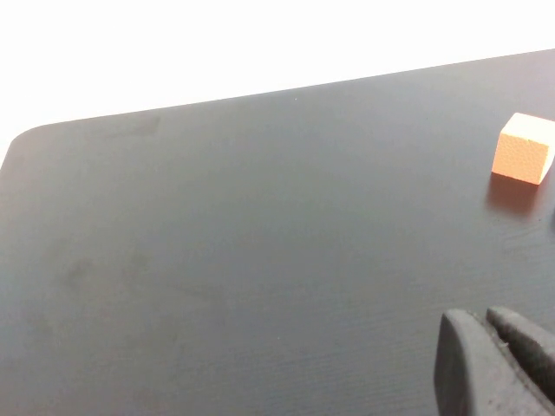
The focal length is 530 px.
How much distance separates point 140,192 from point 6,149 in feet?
0.74

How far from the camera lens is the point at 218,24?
54.3 centimetres

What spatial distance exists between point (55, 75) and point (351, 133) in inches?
12.23

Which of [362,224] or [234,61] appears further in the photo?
[234,61]

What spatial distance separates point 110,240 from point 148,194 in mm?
57

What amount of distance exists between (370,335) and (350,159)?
19.0 cm

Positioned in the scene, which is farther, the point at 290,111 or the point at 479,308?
the point at 290,111

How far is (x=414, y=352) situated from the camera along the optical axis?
0.890 feet

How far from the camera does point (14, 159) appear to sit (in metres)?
0.49

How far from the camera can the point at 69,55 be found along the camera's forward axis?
0.54 meters

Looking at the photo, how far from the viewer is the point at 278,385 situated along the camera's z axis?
0.26 meters

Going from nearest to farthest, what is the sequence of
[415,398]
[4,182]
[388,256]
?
[415,398], [388,256], [4,182]

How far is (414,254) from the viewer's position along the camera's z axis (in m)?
0.33

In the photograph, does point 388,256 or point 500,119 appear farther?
point 500,119

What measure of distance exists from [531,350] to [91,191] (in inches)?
15.58

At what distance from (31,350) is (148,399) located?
0.271 feet

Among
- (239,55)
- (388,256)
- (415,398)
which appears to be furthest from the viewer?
(239,55)

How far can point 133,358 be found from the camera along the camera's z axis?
0.29m

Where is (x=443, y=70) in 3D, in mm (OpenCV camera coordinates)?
(180, -157, 584)

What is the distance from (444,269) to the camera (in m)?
0.32

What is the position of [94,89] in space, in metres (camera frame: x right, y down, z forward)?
(-0.194, -0.130, 0.559)

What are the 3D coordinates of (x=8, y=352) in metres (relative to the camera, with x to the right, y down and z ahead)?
(-0.152, 0.078, 0.298)

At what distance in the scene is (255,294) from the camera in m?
0.31
